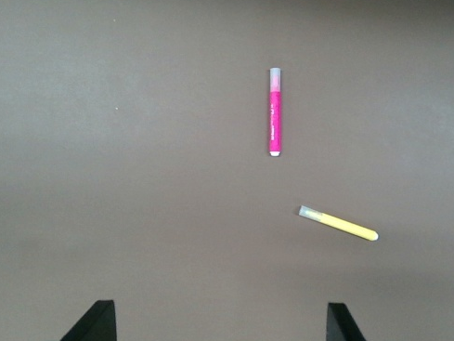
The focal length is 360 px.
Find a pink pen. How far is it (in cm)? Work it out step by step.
Pixel: (275, 72)
Opposite edges: (275, 68), (275, 155)
Size in the image = 155 − 68 = 87 px
Actual size ≈ 13.2 cm
Depth = focal length × actual size ÷ size in the image = 360 × 13.2 ÷ 87 = 54.6 cm
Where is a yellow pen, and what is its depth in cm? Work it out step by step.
Pixel: (319, 216)
Opposite edges: (299, 210), (378, 238)
Size in the image = √((378 − 299)² + (238 − 210)²) = 84 px
Actual size ≈ 13.3 cm
Depth = focal length × actual size ÷ size in the image = 360 × 13.3 ÷ 84 = 57.0 cm
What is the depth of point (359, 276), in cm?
58.1
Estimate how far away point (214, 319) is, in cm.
58.3
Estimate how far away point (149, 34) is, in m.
0.54
